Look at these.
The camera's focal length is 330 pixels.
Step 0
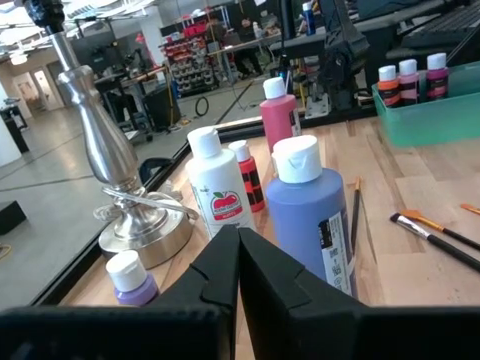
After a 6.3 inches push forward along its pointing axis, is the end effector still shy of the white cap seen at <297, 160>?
Nope

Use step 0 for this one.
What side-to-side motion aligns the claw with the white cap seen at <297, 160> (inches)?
1.9 right

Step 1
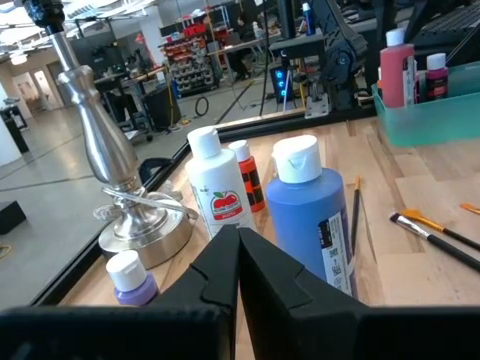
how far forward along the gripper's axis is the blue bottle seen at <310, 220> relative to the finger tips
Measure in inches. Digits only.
3.6

